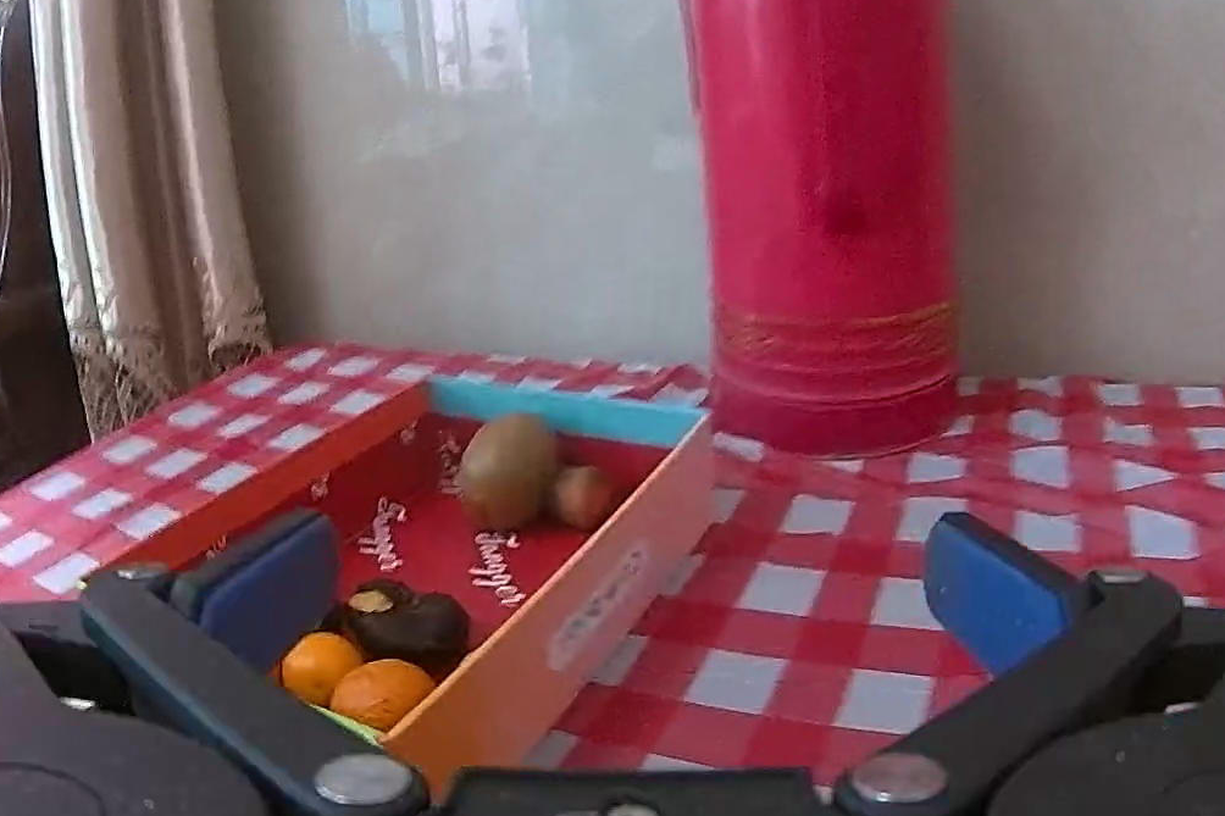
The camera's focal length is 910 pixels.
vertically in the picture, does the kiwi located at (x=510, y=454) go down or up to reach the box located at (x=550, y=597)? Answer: down
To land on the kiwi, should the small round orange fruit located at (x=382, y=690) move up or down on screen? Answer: up
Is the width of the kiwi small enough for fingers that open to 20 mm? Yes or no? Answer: no
